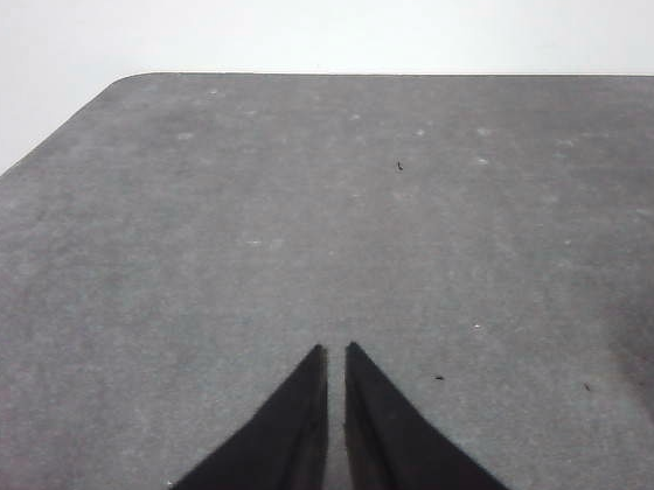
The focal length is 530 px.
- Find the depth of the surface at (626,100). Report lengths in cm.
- 61.3 cm
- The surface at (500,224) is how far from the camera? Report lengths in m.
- 0.393 m
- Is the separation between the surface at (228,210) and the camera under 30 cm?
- No
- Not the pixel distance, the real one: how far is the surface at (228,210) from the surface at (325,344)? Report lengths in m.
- 0.165 m
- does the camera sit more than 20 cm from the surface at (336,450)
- Yes
